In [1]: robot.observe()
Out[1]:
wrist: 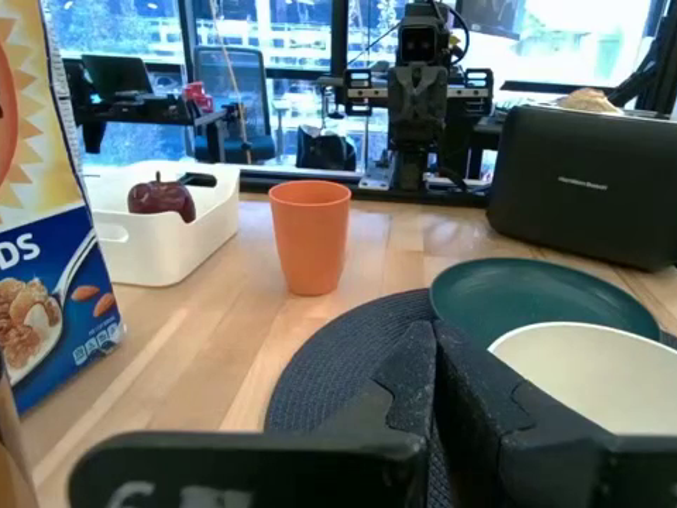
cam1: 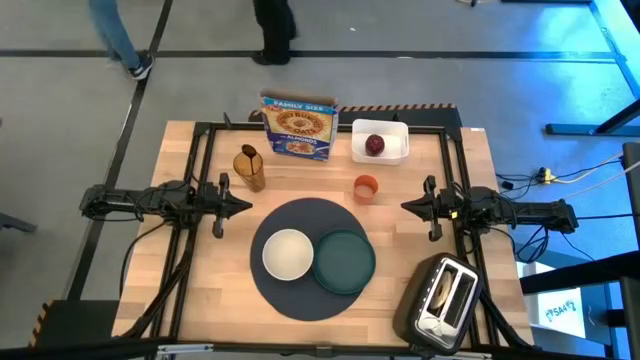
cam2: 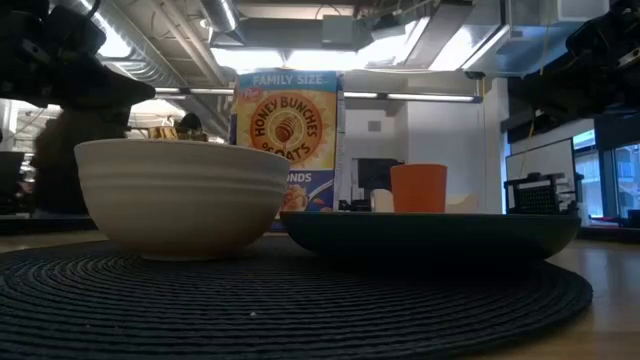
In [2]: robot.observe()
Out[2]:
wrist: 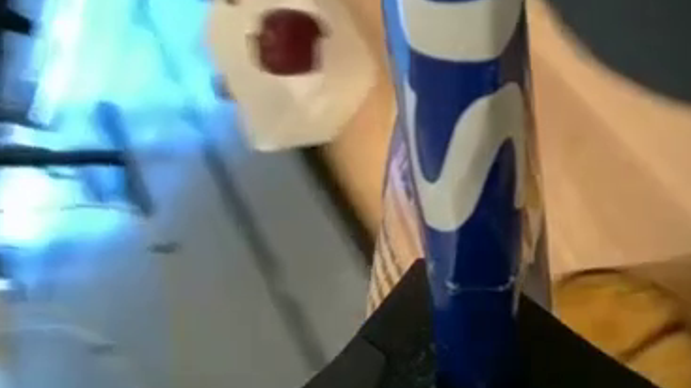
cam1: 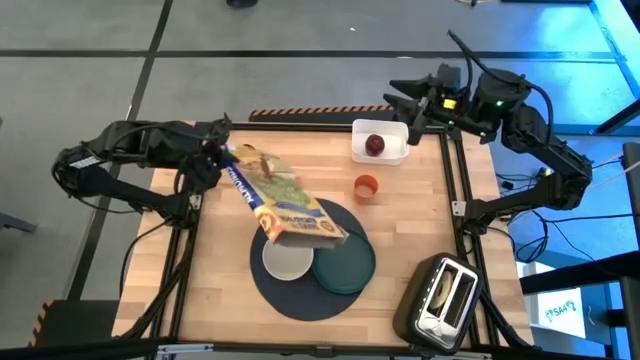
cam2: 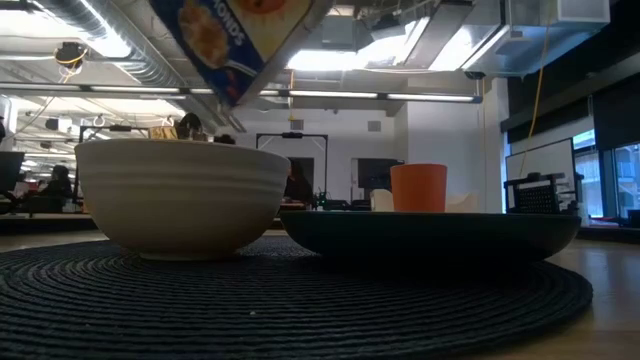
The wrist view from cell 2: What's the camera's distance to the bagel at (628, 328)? 297 mm
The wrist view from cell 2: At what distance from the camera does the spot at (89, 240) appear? 3489 mm
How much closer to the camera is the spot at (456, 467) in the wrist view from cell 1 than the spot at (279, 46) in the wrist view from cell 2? 503 mm
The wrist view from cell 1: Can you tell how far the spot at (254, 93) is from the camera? 3286 mm
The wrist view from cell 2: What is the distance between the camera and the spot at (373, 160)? 604 mm
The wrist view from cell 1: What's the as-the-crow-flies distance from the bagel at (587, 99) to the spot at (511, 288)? 272 mm
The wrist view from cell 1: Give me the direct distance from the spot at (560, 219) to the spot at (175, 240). 452 mm
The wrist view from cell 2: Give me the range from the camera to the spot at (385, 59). 587 mm
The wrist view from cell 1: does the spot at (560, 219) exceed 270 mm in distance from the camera yes
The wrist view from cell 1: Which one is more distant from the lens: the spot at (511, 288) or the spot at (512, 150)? the spot at (512, 150)
